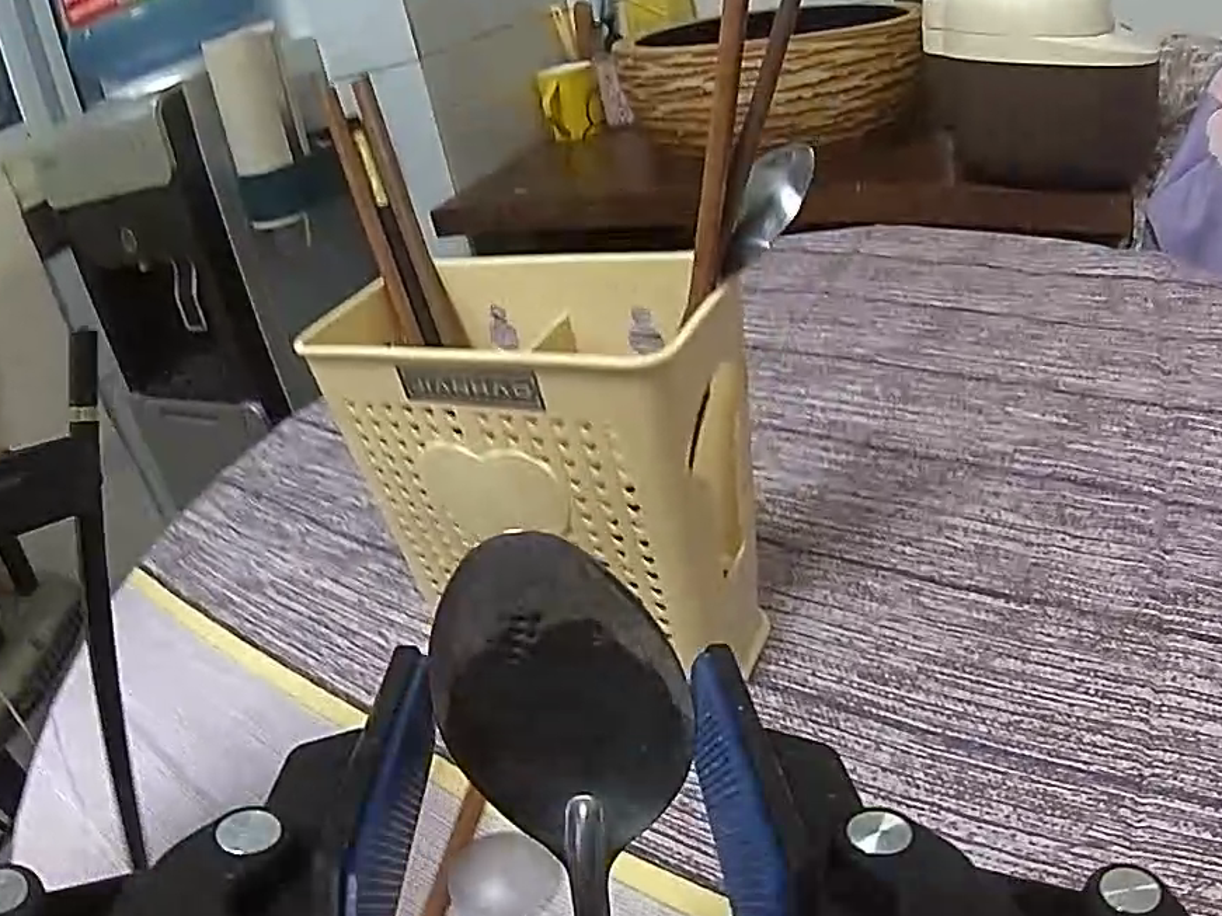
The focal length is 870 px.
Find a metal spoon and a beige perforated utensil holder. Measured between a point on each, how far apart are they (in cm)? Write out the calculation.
Metal spoon: pixel (563, 707), depth ~ 10.9 cm
Beige perforated utensil holder: pixel (563, 428), depth ~ 24.5 cm
Gap across the image ~ 4.0 cm
Depth gap = 24.5 - 10.9 = 13.6 cm
Total distance = sqrt(gap across the image**2 + depth gap**2) = sqrt(4.0**2 + 13.6**2) = 14.2 cm
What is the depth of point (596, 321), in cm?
30.1
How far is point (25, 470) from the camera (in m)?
0.168
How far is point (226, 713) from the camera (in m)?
0.359
